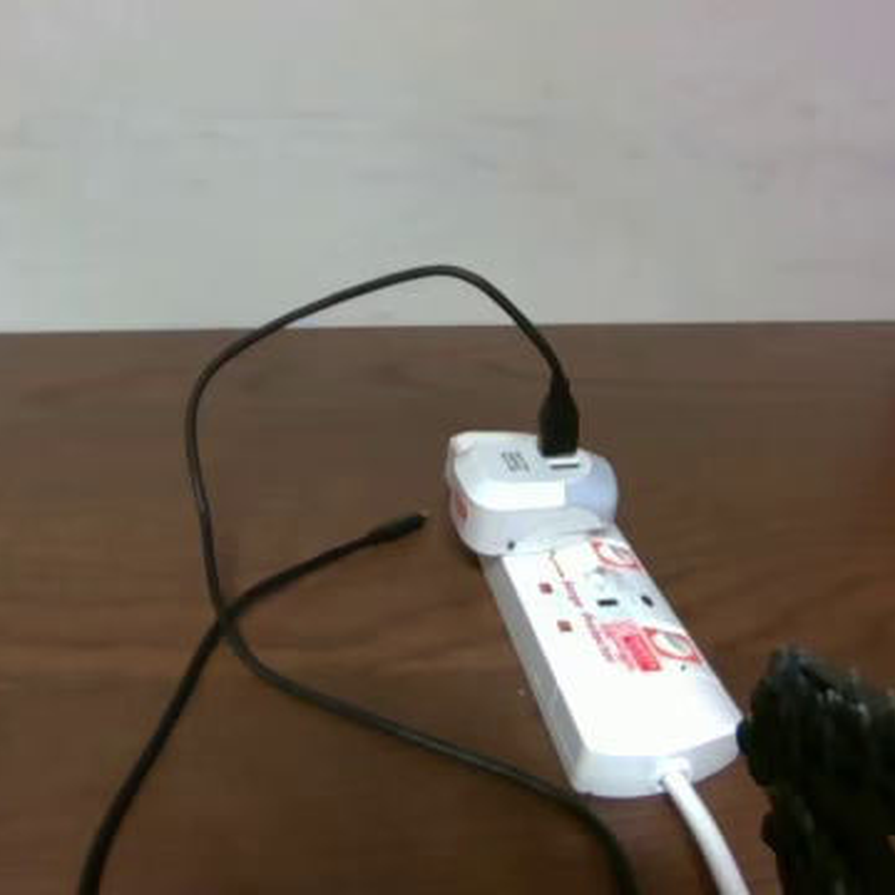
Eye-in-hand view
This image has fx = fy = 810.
Only counting the approach direction, the socket near column 612, row 640 is forward of the fingertip plane by 6.8 inches.
With respect to the gripper tips, the lateral displacement of the socket near column 612, row 640 is 4.1 inches to the right.
